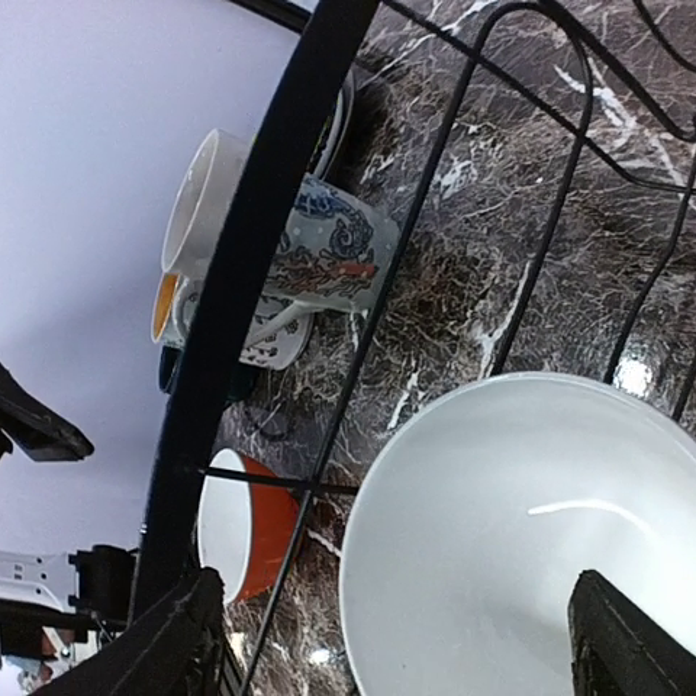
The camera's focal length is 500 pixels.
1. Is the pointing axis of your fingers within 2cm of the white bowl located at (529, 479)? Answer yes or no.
no
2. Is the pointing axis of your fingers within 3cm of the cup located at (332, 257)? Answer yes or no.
no
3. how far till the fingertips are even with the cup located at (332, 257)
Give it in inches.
8.9in
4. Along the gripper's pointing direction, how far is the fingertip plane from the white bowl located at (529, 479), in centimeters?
4.1cm
